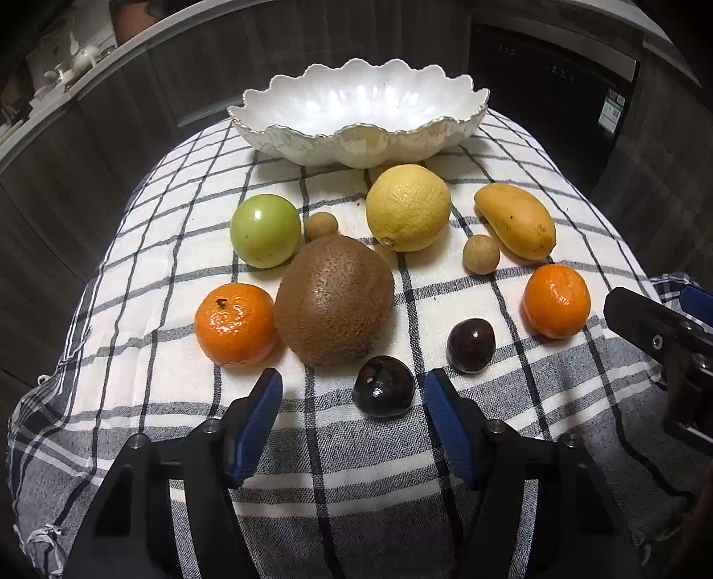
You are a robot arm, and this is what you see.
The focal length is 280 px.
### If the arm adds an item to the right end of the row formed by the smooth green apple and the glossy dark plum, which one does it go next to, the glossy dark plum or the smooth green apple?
The glossy dark plum.

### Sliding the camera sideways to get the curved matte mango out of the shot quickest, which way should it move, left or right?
Left.

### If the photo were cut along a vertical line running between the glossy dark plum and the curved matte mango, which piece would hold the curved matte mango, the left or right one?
Right.

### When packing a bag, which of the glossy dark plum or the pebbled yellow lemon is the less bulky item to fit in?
The glossy dark plum.

